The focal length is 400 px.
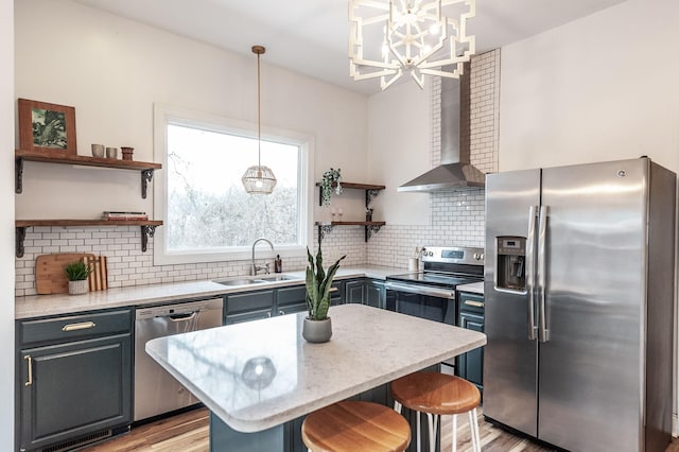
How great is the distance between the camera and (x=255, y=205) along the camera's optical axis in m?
4.16

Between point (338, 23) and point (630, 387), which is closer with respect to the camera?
point (630, 387)

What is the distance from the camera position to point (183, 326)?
2.95m

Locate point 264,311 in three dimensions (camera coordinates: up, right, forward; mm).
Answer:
(-742, -650, 3438)

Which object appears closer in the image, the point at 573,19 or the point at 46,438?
the point at 46,438

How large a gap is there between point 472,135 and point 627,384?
2558mm

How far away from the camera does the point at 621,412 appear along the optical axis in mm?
2262

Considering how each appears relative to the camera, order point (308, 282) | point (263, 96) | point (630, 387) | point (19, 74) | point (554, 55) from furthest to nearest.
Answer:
point (263, 96) > point (554, 55) > point (19, 74) > point (630, 387) > point (308, 282)

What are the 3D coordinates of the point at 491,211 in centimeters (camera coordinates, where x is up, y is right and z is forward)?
(10, 110, 285)

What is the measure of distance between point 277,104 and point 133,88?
1426 millimetres

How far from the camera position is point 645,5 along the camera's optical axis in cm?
293

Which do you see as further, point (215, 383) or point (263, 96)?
point (263, 96)

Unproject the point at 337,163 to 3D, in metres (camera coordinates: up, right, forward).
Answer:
(0.76, -0.02, 4.84)

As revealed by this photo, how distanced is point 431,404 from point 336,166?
11.5 ft

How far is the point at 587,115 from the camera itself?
127 inches

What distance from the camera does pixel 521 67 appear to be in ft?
11.9

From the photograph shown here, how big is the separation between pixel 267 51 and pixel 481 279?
3019 millimetres

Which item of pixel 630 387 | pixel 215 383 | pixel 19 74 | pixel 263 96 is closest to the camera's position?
pixel 215 383

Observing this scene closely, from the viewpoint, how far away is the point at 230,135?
156 inches

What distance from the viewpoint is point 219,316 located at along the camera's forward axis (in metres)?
3.14

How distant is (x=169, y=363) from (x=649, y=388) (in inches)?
103

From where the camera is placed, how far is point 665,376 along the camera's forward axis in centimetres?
262

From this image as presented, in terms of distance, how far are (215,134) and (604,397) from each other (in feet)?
12.1
